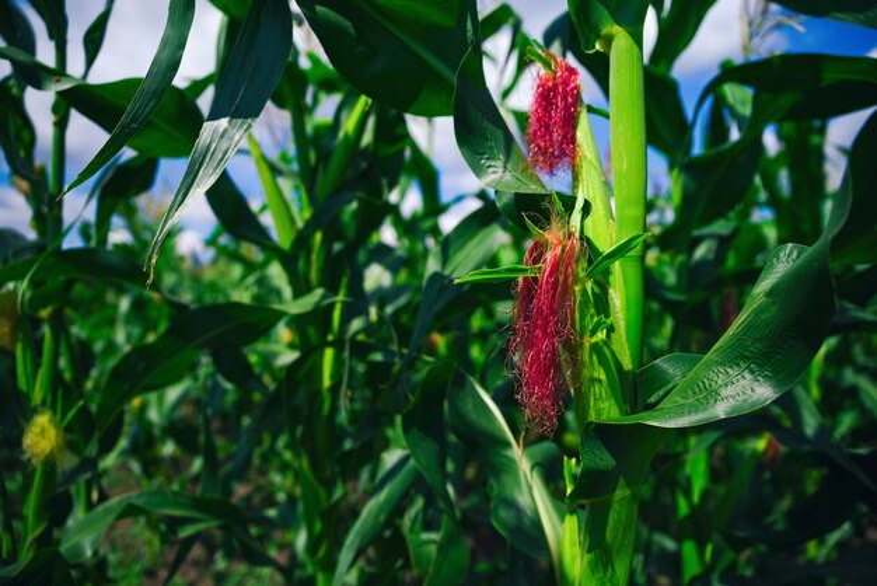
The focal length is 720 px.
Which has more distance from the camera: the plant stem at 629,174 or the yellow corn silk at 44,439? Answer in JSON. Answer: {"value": "yellow corn silk"}
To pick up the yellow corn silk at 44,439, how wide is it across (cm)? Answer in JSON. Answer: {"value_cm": 5.6}
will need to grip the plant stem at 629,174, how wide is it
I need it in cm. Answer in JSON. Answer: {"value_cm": 2.2}
